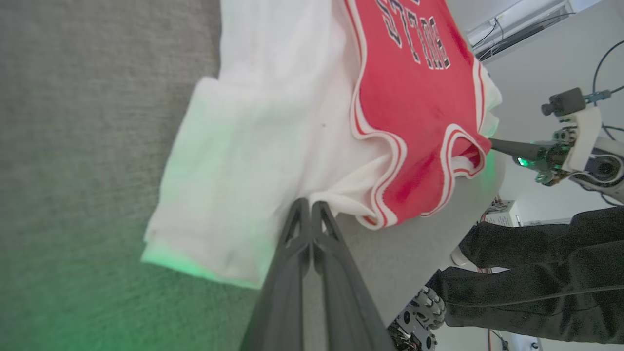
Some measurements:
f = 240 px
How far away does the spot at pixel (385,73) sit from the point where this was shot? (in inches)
6.2 inches
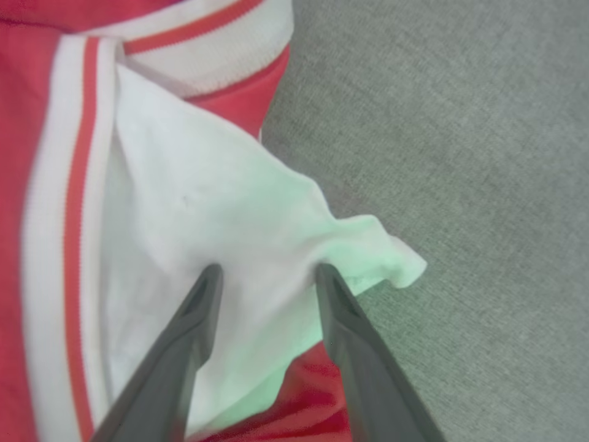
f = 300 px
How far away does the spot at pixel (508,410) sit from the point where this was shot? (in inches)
6.5 inches
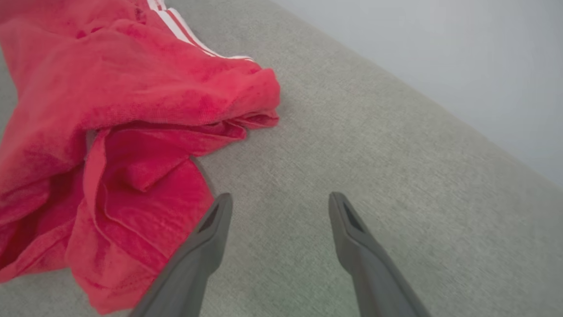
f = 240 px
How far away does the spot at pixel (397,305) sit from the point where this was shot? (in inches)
2.3 inches
